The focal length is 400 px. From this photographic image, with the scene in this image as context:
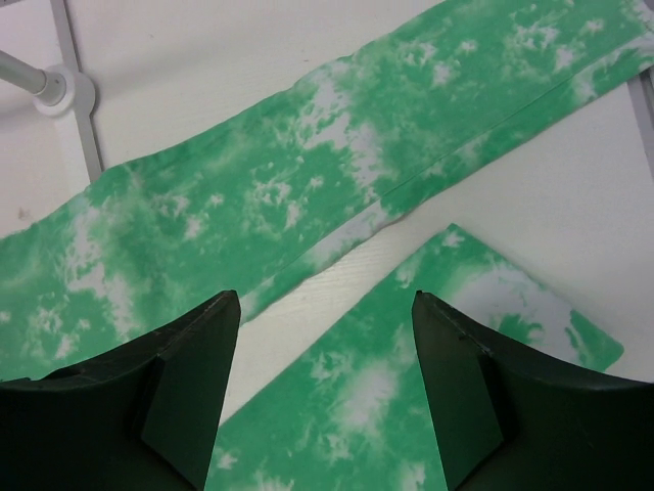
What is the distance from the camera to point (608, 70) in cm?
34.5

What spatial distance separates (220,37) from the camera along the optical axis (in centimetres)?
41.7

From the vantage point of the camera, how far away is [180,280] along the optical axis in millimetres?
391

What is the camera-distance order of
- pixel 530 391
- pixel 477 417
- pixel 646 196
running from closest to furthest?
1. pixel 530 391
2. pixel 477 417
3. pixel 646 196

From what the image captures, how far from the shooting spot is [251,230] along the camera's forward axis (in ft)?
1.271

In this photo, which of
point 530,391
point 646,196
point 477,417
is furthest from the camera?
point 646,196

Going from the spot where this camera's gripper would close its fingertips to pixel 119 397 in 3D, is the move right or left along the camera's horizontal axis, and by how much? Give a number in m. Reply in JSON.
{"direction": "left", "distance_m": 0.035}

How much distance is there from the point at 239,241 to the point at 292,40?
20.8cm

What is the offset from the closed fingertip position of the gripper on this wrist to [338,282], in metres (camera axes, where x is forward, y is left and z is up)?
(0.222, -0.014, -0.015)

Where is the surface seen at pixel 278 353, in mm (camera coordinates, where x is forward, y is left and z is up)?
(375, 42, -102)

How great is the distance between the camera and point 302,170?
1.265ft

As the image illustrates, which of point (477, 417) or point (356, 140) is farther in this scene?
point (356, 140)

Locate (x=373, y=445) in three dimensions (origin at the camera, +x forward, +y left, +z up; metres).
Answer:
(0.349, -0.044, -0.176)

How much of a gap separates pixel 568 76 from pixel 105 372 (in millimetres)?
415

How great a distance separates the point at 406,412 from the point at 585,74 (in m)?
0.334

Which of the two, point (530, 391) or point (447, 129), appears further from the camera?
point (447, 129)

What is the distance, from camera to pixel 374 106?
0.380m

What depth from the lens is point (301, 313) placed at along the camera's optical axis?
1.229 feet

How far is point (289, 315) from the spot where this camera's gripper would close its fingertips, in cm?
23.4

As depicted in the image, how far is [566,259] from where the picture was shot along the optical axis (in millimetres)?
338

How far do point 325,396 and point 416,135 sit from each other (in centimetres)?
25.1

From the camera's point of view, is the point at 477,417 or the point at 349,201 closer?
the point at 477,417

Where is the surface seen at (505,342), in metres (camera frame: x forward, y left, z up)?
(0.090, -0.041, -0.022)

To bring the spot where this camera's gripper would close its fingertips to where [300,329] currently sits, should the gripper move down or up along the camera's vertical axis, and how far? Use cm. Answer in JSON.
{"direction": "down", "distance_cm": 5.9}

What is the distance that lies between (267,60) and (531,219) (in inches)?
11.57

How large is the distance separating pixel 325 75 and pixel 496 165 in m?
0.182

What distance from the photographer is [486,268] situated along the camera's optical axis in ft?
1.134
